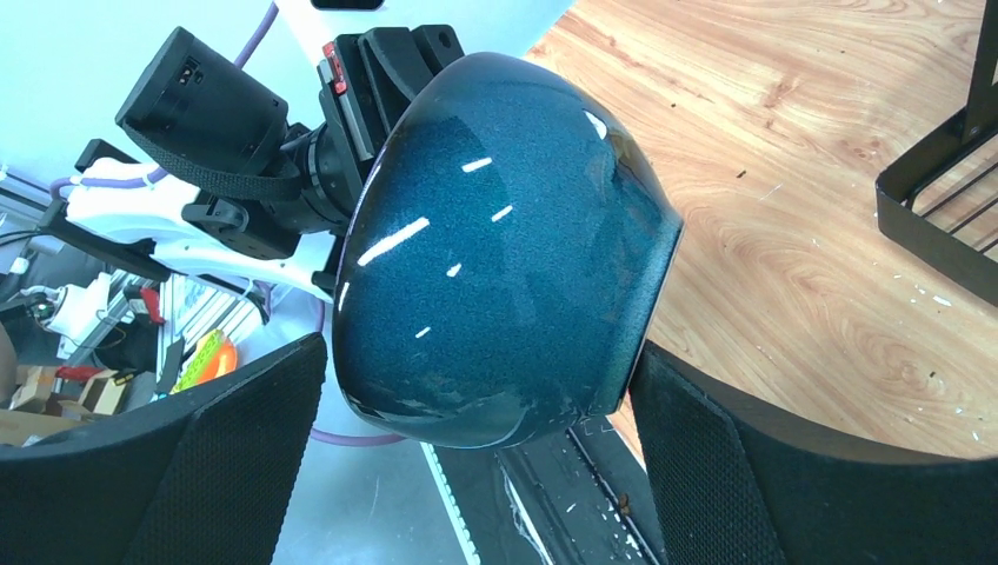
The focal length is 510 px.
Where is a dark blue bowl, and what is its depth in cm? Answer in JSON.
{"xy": [518, 224], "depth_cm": 10.8}
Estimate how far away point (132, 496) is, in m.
0.071
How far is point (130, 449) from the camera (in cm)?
7.1
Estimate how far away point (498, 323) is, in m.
0.109
